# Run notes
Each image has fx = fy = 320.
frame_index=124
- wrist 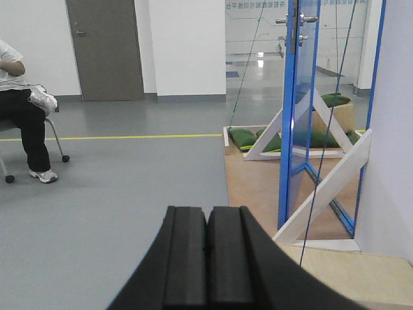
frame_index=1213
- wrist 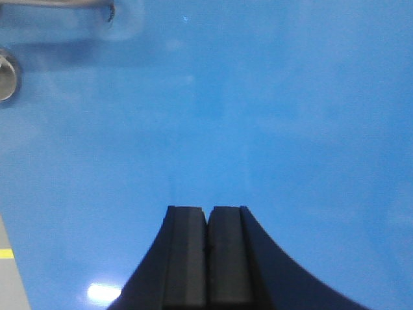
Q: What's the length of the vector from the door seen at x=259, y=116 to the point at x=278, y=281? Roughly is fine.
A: About 29 centimetres
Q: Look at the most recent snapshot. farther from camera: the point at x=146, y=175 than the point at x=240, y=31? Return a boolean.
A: True
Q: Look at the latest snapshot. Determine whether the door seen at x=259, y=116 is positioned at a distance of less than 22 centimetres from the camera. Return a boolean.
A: False
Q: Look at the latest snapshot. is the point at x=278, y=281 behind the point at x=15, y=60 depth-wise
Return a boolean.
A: False
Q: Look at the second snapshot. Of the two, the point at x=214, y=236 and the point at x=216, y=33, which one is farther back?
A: The point at x=216, y=33
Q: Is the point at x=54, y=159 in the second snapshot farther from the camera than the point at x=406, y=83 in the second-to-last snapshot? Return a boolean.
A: False
